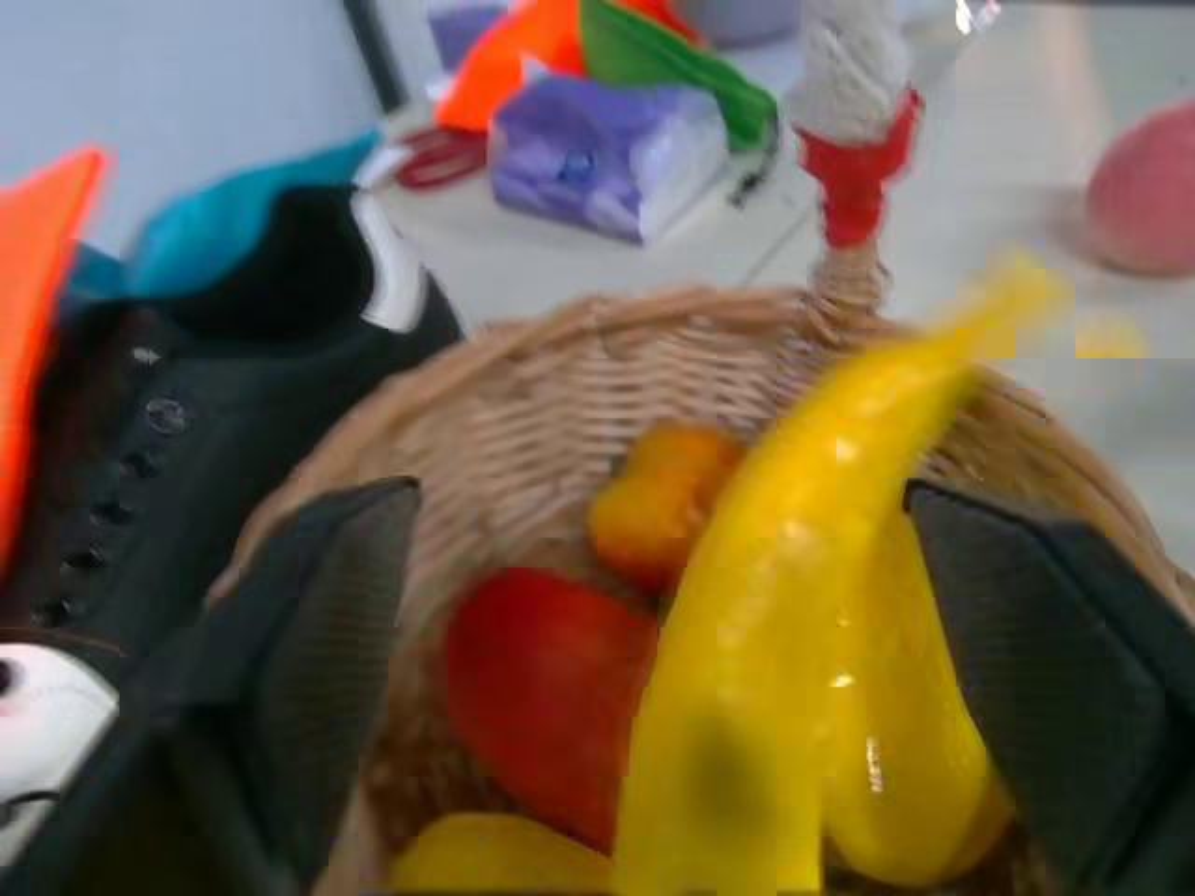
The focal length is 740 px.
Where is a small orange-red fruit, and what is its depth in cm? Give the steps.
Position in the image: (660, 508)
Endpoints: (617, 573), (698, 424)
Size in pixels = √((698 - 617)² + (573 - 424)²) = 170 px
Actual size ≈ 5.6 cm
Distance from the camera = focal length × actual size / size in pixels = 740 × 5.6 / 170 = 24.4 cm
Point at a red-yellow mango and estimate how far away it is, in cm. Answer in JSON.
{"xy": [542, 682], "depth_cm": 19.1}
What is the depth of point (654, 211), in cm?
42.5
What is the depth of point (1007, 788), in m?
0.080
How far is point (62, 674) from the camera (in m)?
0.213
